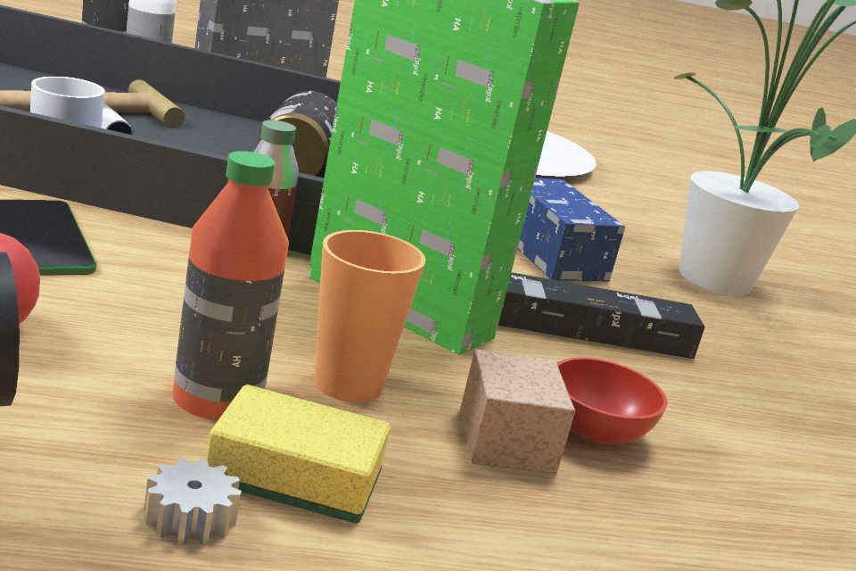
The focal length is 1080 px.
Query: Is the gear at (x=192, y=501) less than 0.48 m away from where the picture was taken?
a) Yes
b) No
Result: b)
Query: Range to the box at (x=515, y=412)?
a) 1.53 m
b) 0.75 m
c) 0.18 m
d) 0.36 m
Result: b)
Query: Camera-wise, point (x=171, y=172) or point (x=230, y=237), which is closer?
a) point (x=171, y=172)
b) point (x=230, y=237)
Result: b)
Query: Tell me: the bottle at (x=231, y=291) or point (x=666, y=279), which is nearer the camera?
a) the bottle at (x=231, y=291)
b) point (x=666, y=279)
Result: a)
